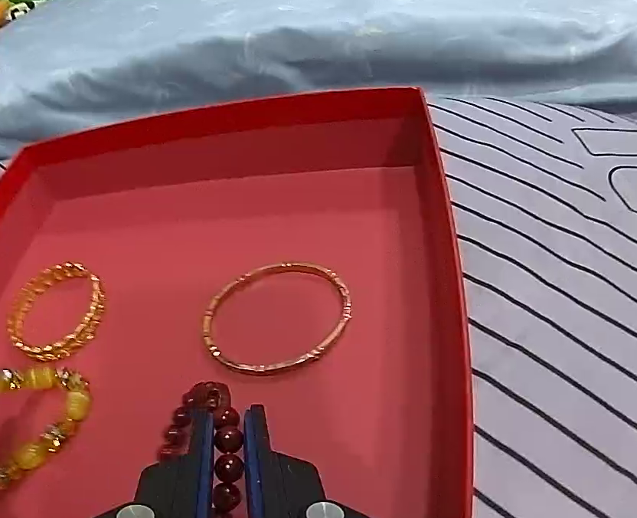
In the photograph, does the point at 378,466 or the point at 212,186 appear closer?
the point at 378,466

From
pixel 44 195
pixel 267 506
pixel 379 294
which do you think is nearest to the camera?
pixel 267 506

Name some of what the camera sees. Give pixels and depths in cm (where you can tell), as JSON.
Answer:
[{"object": "thin rose-gold bangle", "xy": [279, 322]}, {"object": "yellow bead bracelet", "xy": [31, 450]}, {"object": "gold open cuff bracelet", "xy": [57, 312]}, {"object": "dark red bead bracelet", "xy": [220, 460]}, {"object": "shallow red tray", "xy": [227, 115], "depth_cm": 23.5}]

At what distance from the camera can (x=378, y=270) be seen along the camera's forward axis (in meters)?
0.20

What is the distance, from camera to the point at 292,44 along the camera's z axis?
346 millimetres

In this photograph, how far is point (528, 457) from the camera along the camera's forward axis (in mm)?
141

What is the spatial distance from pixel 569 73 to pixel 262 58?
0.25 metres

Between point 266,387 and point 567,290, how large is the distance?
0.437 feet

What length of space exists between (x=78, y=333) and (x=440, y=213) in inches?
6.49

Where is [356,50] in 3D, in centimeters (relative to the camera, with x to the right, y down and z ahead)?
(3.4, -16.0, 34.2)

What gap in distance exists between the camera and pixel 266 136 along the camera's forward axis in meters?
0.24

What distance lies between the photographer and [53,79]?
0.38 metres

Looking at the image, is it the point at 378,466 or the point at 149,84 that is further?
the point at 149,84

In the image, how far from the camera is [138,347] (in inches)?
7.66

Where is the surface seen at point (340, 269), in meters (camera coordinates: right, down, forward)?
(0.010, 0.004, 0.209)

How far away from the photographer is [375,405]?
16.3cm

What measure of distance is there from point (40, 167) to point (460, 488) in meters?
0.29

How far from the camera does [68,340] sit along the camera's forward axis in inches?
7.60
